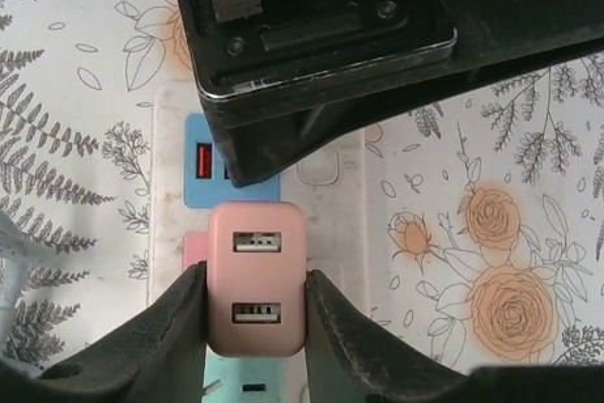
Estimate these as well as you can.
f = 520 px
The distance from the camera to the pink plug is 13cm.
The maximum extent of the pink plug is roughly 4cm.
